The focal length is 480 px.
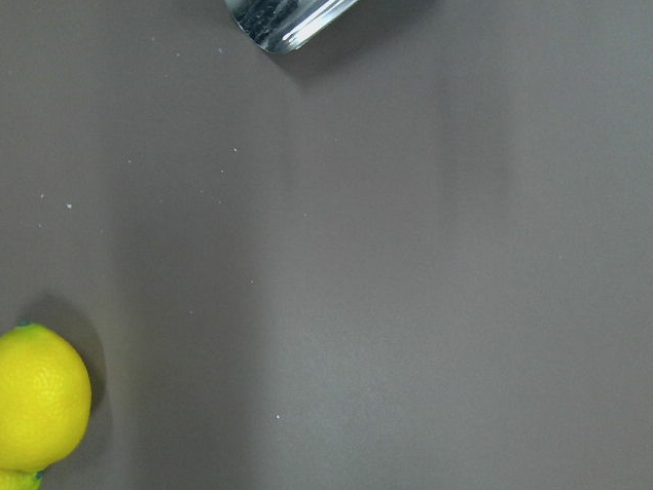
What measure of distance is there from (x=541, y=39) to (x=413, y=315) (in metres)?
0.190

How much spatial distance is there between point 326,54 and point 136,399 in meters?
0.265

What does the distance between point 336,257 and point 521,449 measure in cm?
17.9

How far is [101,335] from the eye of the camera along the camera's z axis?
0.328 metres

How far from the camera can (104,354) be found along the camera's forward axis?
330 mm

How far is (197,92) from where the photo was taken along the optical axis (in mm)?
307

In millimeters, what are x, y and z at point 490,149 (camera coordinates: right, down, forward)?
(103, -60, 299)

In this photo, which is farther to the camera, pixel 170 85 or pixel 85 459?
pixel 85 459

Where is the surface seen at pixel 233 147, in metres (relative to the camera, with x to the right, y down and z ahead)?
(-0.060, -0.064, 0.309)

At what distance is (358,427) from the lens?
1.062 feet

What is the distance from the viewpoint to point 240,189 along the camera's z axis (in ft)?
1.023

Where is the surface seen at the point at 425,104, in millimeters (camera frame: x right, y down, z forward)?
(62, -89, 299)

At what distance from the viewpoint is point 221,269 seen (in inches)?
12.53

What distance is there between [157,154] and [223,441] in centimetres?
20.1

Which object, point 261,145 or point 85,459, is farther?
point 85,459

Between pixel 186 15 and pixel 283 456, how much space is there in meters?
0.300

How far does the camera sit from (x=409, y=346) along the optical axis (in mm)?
316

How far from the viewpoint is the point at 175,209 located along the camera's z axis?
12.44 inches

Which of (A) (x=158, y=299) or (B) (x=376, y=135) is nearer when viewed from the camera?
(B) (x=376, y=135)

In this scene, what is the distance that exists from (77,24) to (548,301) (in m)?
0.354

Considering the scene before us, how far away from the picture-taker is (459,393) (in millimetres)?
317
